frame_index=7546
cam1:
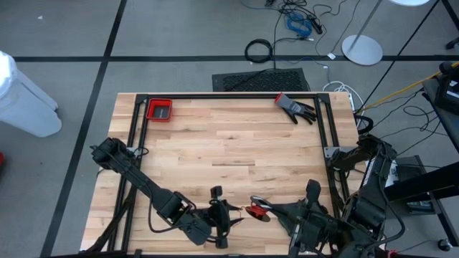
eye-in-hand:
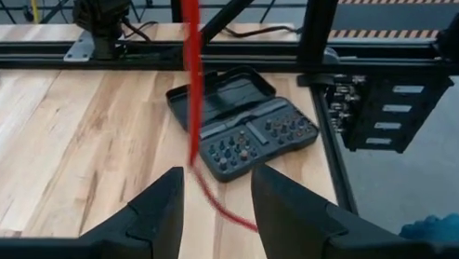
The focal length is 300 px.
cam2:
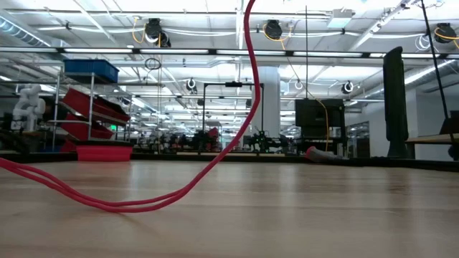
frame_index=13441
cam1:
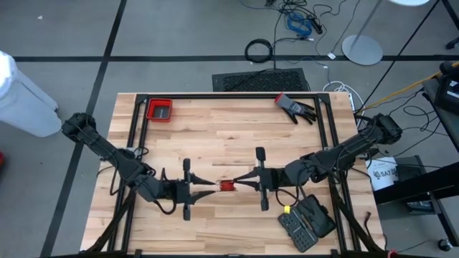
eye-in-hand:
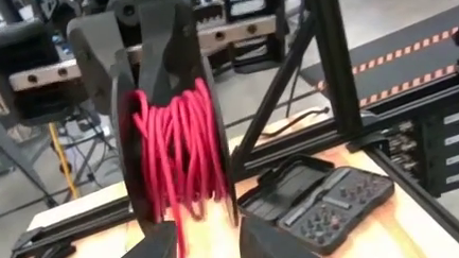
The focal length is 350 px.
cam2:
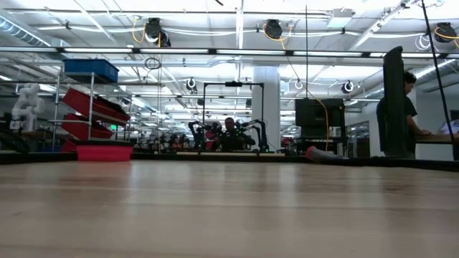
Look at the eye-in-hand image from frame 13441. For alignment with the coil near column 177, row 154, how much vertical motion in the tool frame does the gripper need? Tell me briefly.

Just 0.018 metres up.

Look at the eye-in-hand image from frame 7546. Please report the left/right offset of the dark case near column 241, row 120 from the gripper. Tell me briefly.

0.058 metres right.

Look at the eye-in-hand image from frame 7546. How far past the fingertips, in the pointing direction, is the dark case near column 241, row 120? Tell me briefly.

About 0.307 metres, forward only.

